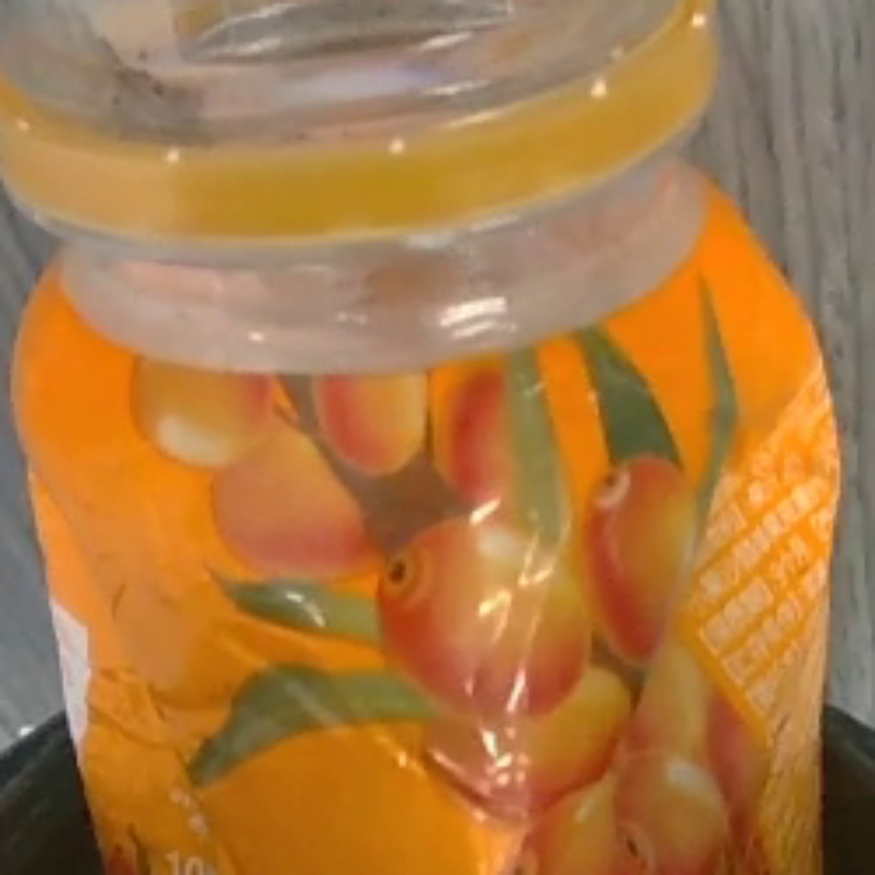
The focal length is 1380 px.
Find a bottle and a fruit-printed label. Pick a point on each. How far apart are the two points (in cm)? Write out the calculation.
Bottle: at (421, 404), depth ≈ 7.9 cm
Fruit-printed label: at (453, 645), depth ≈ 8.0 cm
Gap in the image plane ≈ 1.4 cm
Depth gap = 8.0 - 7.9 = 0.1 cm
Distance = sqrt(gap in the image plane^2 + depth gap^2) = sqrt(1.4^2 + 0.1^2) = 1.4 cm
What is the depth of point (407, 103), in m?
0.075
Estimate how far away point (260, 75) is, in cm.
7.5
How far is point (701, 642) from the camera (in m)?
0.087
